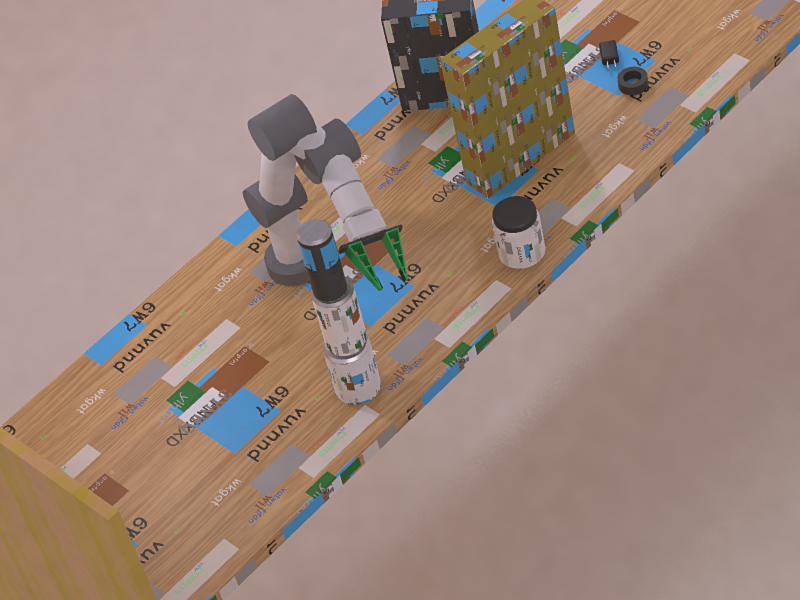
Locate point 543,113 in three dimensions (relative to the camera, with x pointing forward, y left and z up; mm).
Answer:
(4007, -239, 311)

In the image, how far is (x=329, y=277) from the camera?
3.569 meters

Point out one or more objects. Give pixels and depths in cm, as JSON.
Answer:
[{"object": "box", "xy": [424, 46], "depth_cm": 408.5}, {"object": "can", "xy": [321, 260], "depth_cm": 354.0}]

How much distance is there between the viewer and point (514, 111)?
395.3 centimetres

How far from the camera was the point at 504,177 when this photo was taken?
158.49 inches

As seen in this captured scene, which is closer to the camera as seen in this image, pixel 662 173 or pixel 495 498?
pixel 662 173

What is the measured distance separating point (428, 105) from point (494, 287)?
1.469ft

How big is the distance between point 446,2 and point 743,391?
3.183ft

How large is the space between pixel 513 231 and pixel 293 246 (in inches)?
14.42

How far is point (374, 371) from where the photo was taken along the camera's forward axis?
374.7 cm

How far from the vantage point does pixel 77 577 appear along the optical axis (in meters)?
3.601

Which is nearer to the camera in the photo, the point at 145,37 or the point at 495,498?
the point at 495,498

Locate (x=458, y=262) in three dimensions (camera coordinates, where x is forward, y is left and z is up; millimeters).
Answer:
(3941, -96, 61)

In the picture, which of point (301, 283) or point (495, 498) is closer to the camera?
point (301, 283)

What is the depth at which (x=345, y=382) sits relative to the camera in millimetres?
3731

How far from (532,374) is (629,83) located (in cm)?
70.0

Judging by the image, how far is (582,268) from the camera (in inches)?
186.56

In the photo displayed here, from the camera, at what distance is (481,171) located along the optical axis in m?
3.981
